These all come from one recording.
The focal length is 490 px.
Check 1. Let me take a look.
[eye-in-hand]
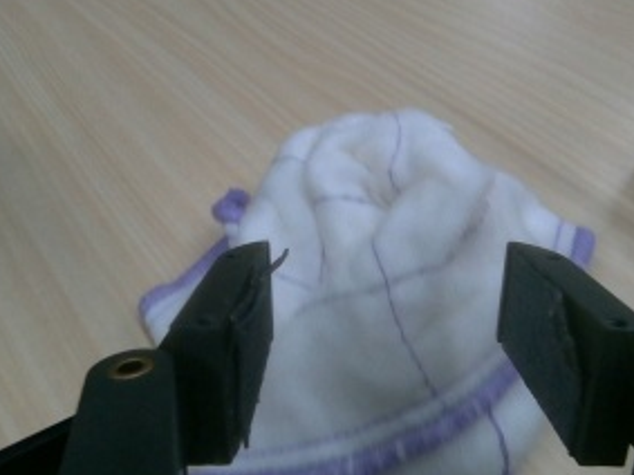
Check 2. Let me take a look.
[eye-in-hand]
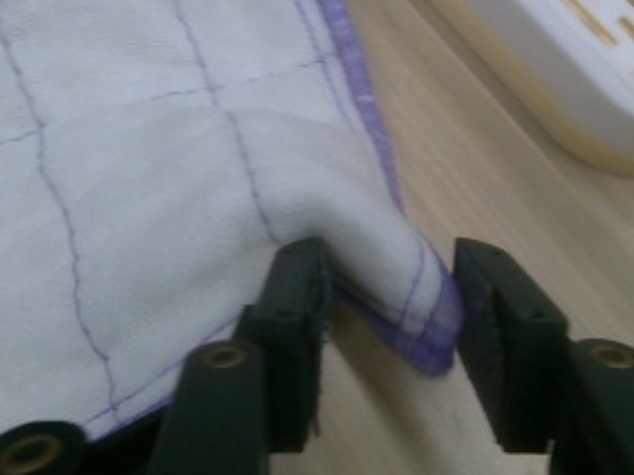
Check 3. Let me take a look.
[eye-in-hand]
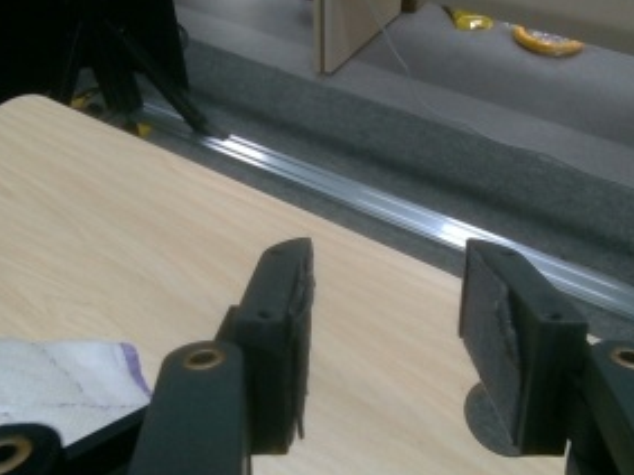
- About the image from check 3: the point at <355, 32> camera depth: 171.3 cm
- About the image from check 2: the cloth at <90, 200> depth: 10.5 cm
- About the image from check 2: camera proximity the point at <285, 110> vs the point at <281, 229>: the point at <281, 229>
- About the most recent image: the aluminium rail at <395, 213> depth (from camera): 125.7 cm
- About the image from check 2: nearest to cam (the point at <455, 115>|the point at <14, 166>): the point at <14, 166>
